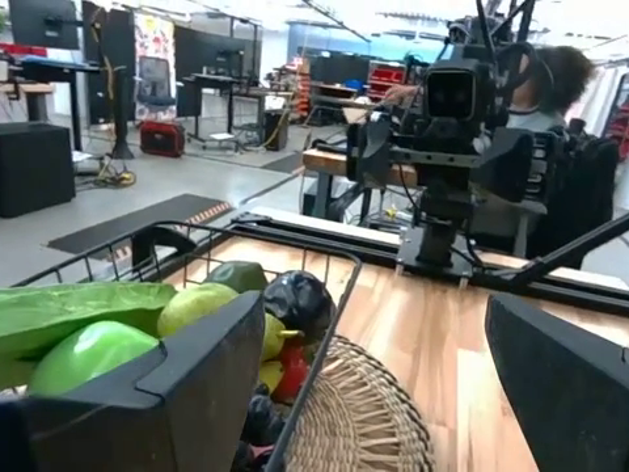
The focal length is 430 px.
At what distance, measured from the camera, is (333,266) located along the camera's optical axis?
2.301 ft

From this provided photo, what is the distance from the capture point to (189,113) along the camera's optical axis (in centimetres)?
540.8

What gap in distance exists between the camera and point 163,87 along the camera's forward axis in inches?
205.17

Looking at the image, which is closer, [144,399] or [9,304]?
[144,399]

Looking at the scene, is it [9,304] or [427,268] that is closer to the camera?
[9,304]

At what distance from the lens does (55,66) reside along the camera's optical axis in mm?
3718

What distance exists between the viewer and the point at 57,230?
9.134 ft

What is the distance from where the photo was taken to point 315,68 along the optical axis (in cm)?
523.4

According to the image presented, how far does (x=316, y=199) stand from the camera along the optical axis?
1874 millimetres

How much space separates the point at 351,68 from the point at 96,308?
17.241 feet

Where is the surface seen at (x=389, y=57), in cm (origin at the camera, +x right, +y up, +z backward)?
(89.2, 210.3, -494.1)

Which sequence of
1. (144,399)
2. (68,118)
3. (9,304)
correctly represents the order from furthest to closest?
(68,118)
(9,304)
(144,399)

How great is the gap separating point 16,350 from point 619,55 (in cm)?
551.9

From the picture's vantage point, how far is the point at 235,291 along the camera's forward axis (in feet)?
1.135

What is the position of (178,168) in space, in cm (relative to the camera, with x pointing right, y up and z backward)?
(-138.7, 69.5, -449.0)

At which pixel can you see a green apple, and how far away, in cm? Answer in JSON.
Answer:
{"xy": [95, 357], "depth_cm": 24.8}

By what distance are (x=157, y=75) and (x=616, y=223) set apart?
545.5cm

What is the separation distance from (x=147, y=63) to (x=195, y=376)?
18.955 feet
